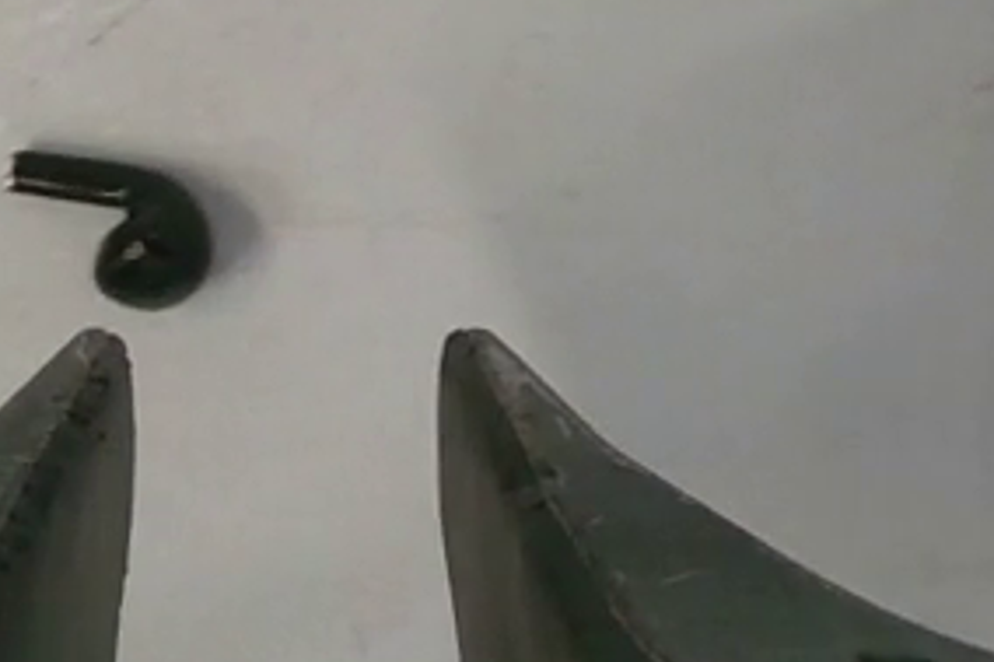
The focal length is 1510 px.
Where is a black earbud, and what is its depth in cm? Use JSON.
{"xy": [155, 253], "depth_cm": 20.6}
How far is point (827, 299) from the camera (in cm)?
19.8
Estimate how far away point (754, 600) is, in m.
0.082
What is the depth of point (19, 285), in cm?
21.7
